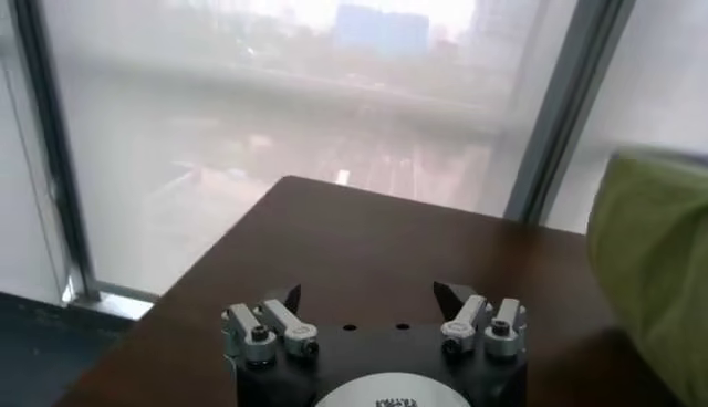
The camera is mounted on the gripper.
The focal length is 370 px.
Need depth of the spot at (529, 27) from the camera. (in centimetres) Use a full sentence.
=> Measured from the camera, the spot at (529, 27) is 71.4 cm away.
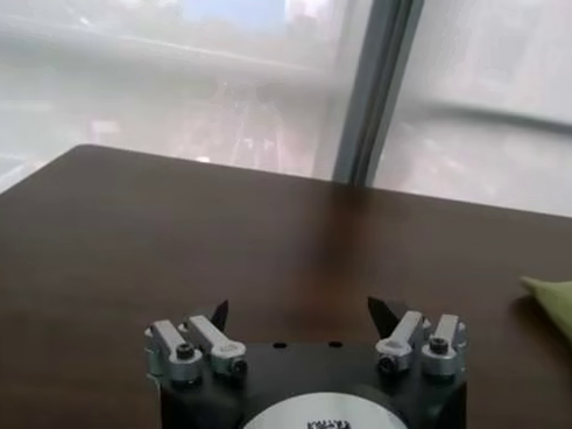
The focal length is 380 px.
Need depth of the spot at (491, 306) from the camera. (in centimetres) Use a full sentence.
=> Measured from the camera, the spot at (491, 306) is 45.4 cm away.
